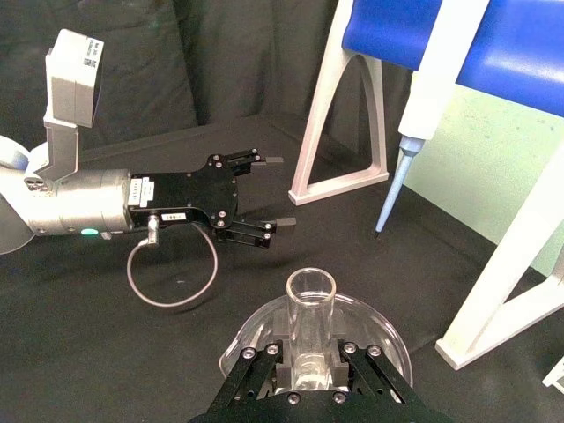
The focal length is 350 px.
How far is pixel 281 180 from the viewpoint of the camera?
0.56 meters

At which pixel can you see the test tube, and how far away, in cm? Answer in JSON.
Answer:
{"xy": [310, 327], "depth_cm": 13.9}

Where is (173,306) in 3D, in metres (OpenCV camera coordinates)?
(-0.100, 0.087, 0.321)

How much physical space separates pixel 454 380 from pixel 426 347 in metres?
0.03

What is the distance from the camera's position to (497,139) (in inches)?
26.88

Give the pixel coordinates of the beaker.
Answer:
(256, 330)

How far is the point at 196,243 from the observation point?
1.407 ft

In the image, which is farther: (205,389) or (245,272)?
(245,272)

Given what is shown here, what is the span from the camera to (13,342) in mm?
326

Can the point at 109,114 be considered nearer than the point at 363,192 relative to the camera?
No

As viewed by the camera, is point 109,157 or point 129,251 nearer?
point 129,251

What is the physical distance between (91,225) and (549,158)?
0.72m

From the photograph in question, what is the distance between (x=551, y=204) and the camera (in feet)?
0.72

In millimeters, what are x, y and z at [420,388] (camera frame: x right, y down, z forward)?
(117, 148, 289)

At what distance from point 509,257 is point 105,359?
34.1cm

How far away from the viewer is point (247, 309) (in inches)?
13.81

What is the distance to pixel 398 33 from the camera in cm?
32.5

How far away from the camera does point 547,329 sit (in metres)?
0.33

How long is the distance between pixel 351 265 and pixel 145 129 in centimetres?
50.4
